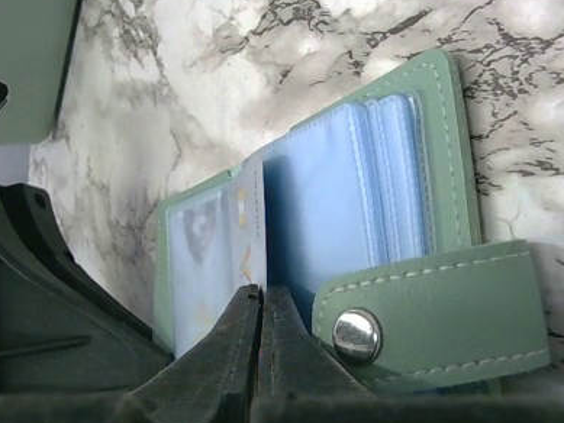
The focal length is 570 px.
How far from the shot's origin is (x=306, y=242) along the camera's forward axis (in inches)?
5.57

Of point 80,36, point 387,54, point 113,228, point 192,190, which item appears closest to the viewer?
point 387,54

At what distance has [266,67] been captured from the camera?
0.187 m

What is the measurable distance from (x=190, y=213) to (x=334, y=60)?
89 millimetres

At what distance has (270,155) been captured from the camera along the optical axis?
0.515 feet

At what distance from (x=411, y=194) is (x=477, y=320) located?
0.108 ft

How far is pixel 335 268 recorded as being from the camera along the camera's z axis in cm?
13.1

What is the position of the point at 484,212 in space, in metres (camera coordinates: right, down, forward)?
(0.040, 0.000, 0.112)

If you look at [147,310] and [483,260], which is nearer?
[483,260]

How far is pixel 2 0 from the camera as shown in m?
0.374

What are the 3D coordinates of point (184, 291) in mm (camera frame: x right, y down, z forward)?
(-37, 31, 217)

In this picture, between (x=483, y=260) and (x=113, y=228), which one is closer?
(x=483, y=260)

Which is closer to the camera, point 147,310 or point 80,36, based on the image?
point 147,310

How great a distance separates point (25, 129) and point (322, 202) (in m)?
0.391

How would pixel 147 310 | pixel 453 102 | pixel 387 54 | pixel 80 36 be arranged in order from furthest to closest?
pixel 80 36 → pixel 147 310 → pixel 387 54 → pixel 453 102

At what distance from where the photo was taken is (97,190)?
0.357m

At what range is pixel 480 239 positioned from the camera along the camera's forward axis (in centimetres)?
11.0

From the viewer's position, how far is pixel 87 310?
0.725 ft

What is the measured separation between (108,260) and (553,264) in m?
0.280

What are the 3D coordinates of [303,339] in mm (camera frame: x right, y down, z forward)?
(4, 24, 104)

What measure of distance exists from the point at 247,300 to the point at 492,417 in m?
0.103

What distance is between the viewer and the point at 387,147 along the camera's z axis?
124 mm
